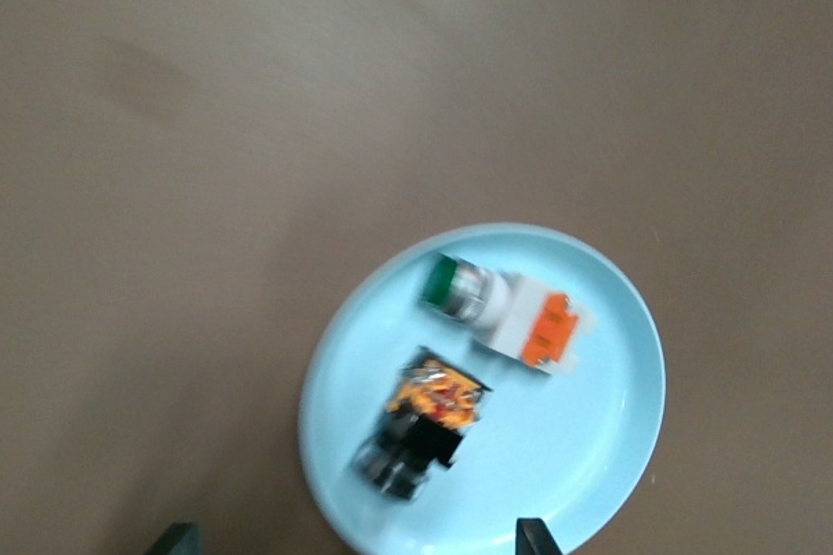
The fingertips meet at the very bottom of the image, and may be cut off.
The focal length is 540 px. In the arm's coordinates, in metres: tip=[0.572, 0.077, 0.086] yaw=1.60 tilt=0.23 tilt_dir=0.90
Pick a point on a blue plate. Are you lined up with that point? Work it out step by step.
Blue plate: pixel (558, 448)
Spot straight below the gripper: (338, 415)
Error right in the picture ≈ 0.116 m
Error up in the picture ≈ -0.031 m
Picture right, in the arm's axes = (cos(yaw), sin(yaw)) = (cos(1.60), sin(1.60)) = (-0.029, 1.000)
Picture up, in the arm's axes = (-sin(yaw), cos(yaw)) = (-1.000, -0.029)
Move = error right · picture right + error up · picture up = 0.116 · (-0.029, 1.000) + (-0.031) · (-1.000, -0.029) = (0.028, 0.117) m
Goal = tip + move = (0.572, 0.077) + (0.028, 0.117) = (0.600, 0.194) m
Distance to move = √(0.028² + 0.117²) = 0.120 m
Lined up (within 0.02 m)? 0.120 ≥ 0.02, so no
